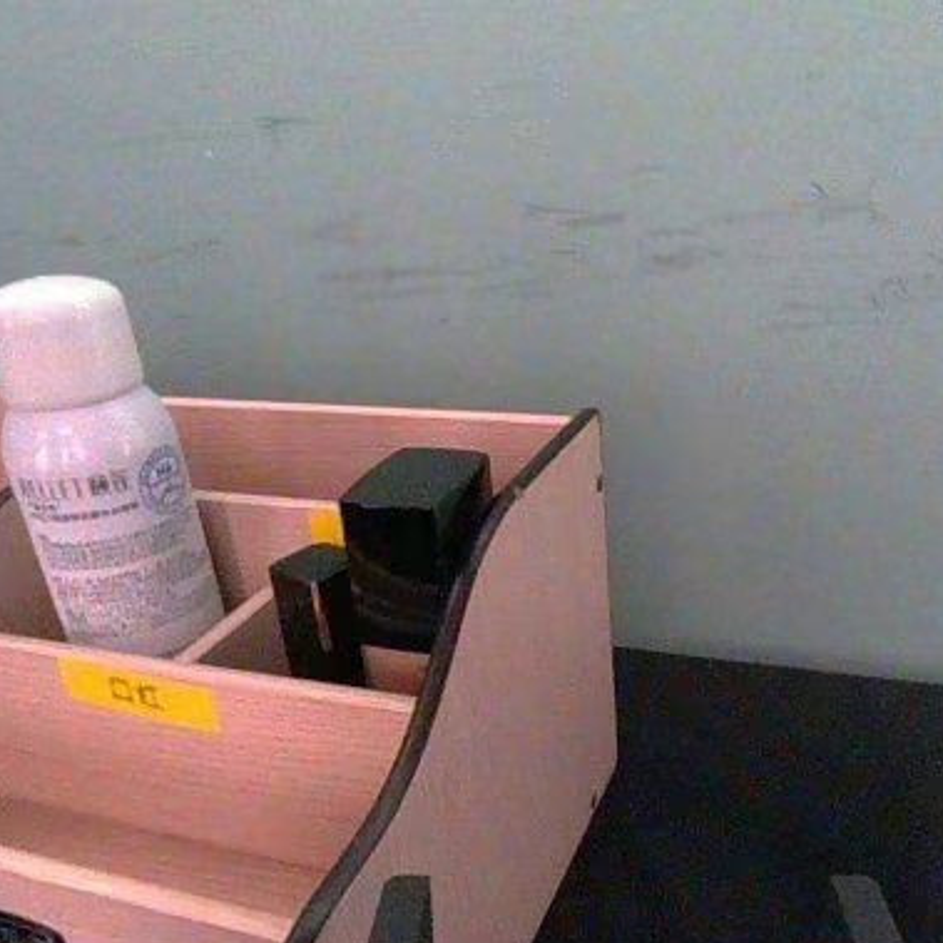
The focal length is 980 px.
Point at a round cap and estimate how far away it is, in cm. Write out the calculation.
Location: (60, 344)
Edges: (40, 278), (75, 405)
Span in pixels = sqrt((75 - 40)^2 + (405 - 278)^2) = 132 px
Real span ≈ 3.2 cm
Depth = focal length * real span / span in pixels = 980 * 3.2 / 132 = 23.8 cm
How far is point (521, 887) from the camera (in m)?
0.282
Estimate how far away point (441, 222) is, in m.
0.387
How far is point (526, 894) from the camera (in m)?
0.288
